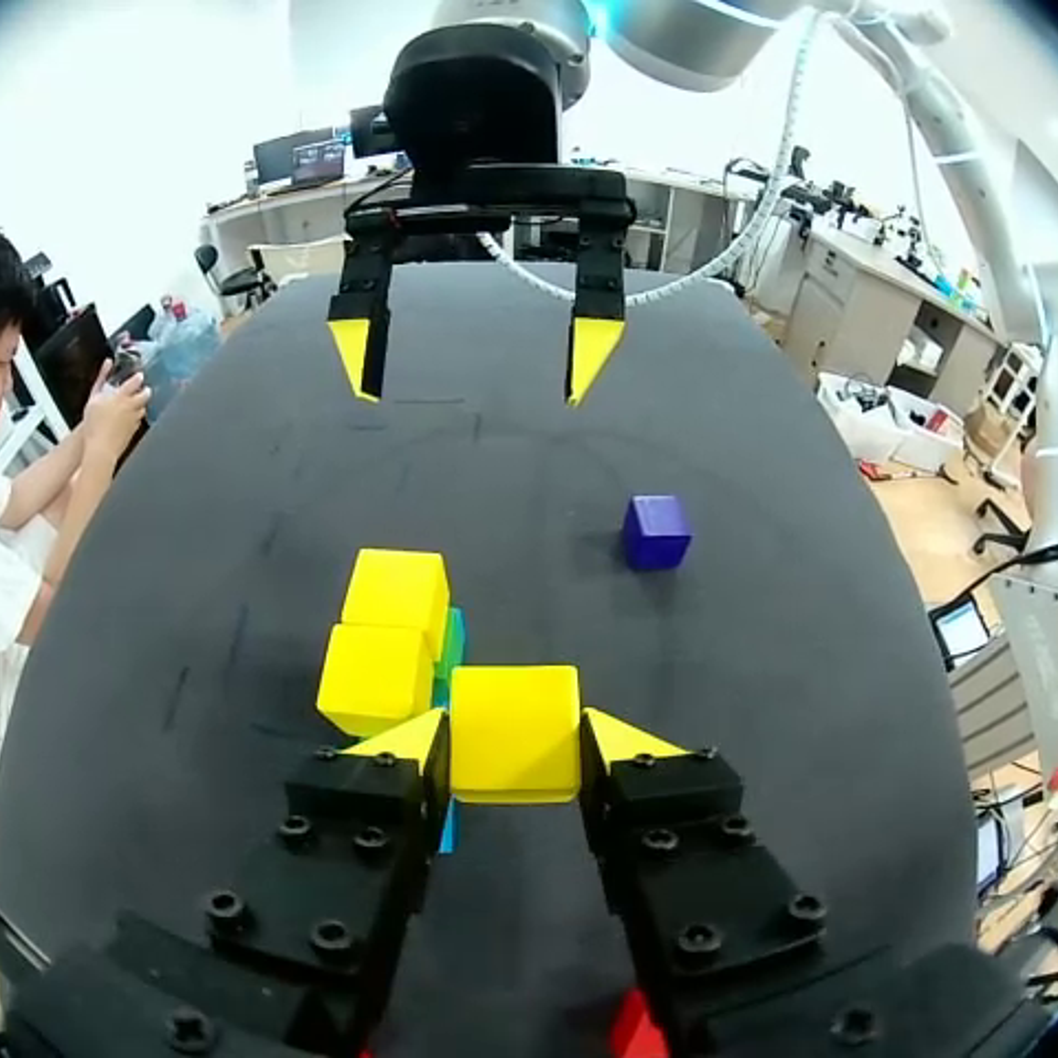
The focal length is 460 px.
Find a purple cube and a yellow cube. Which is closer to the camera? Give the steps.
Purple cube: pixel (655, 519), depth ≈ 24.9 cm
Yellow cube: pixel (514, 715), depth ≈ 10.5 cm
Comparison: 10.5 < 24.9
Closer to the camera: yellow cube
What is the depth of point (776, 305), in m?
1.868
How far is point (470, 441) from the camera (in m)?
0.333
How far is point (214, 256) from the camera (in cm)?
163.9
